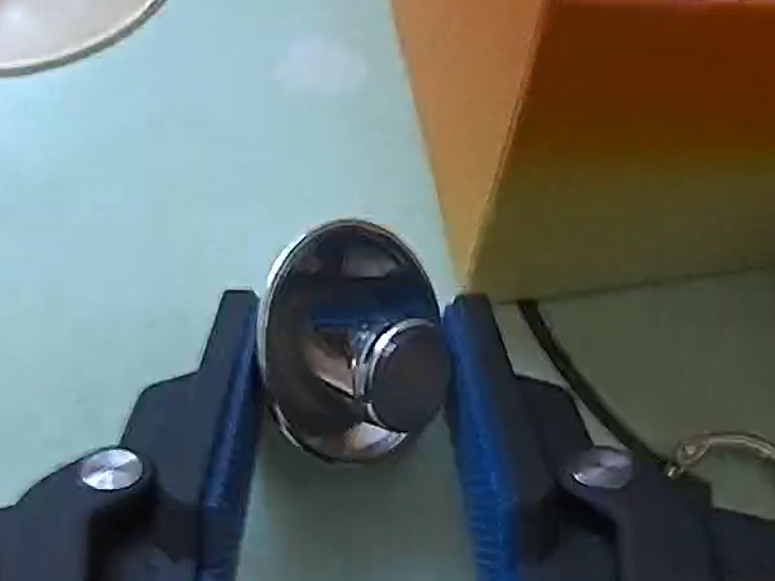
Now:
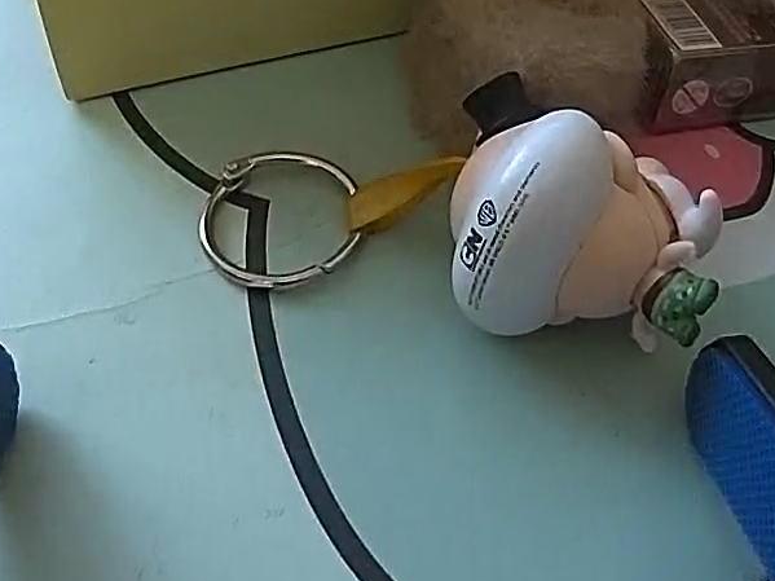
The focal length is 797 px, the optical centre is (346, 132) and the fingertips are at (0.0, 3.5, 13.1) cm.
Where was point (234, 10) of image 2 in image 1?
[675, 243]
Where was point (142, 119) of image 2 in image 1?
[552, 340]
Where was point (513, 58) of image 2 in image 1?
out of view
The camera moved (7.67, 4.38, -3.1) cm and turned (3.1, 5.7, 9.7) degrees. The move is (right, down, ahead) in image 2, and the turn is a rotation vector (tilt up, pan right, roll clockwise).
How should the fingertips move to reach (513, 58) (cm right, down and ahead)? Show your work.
Same point in image 1: out of view, so can't triangulate
Depth by eye ≈ 14.4 cm
Right of the camera = (x − centre x) × depth / focal length = (513 − 346) × 14.4 / 797 = 3.0 cm
Down from the camera = (y − centre y) × depth / focal length = (58 − 132) × 14.4 / 797 = -1.3 cm
Offset = (right, down, depth) − fingertips = (3.0, -1.3, 14.4) − (0.0, 3.5, 13.1) = (3.0, -4.8, 1.3) cm
Between the fingers? no
